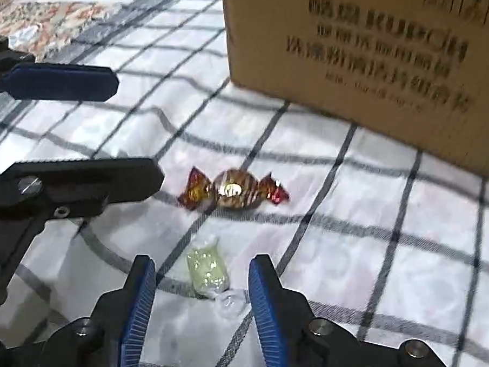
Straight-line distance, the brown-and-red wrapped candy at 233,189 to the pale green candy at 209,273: 0.05 metres.
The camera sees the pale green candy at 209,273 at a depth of 0.16 metres.
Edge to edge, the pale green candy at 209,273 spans 0.02 metres.
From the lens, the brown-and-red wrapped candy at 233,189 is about 0.19 metres away.
